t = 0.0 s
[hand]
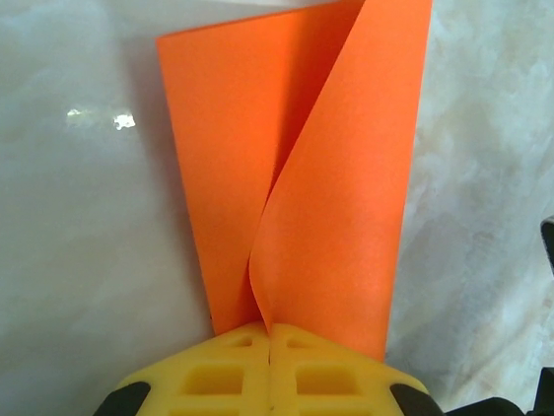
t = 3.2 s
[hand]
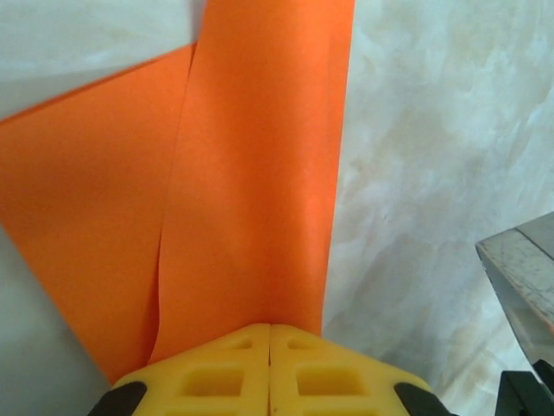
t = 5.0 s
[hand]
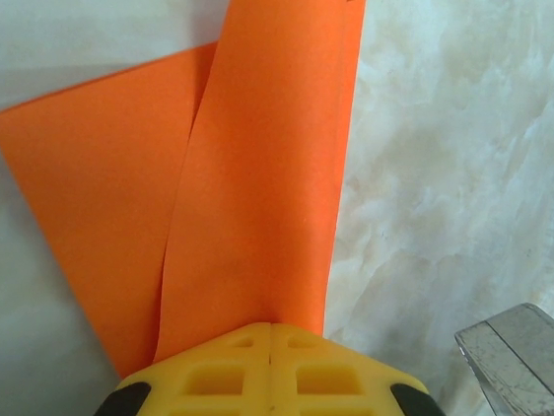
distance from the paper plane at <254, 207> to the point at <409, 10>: 7.4 centimeters
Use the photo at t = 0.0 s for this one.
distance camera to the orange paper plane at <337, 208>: 9.1 centimeters
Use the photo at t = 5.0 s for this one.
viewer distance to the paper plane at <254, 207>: 8.0 centimeters
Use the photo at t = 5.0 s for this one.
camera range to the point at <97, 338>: 6.9 centimeters
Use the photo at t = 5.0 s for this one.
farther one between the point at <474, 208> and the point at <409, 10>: The point at <474, 208>
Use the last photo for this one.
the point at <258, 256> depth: 8.4 centimeters
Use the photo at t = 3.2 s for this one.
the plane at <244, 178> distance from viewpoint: 7.8 centimeters
